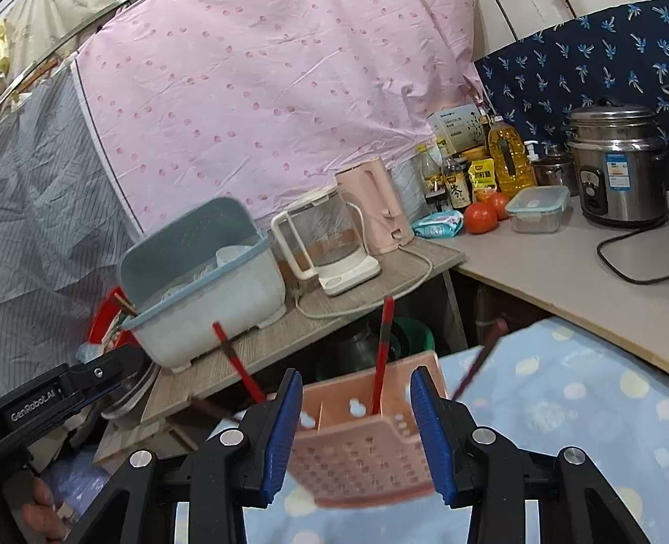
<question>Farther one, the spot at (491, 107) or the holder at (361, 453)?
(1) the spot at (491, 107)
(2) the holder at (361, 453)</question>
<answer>1</answer>
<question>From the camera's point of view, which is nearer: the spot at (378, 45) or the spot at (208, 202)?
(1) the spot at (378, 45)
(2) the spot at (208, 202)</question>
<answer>2</answer>
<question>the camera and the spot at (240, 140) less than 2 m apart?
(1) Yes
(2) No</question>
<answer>1</answer>
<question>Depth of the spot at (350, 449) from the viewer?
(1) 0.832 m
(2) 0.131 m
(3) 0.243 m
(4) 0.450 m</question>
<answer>3</answer>
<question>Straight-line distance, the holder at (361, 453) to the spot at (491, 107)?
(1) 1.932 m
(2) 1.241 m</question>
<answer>2</answer>
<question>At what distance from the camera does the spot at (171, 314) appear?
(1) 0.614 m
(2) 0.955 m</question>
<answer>1</answer>
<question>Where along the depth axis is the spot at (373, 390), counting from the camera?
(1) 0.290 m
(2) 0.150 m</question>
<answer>1</answer>
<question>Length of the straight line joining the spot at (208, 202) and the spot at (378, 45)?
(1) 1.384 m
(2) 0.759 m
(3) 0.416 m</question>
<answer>2</answer>
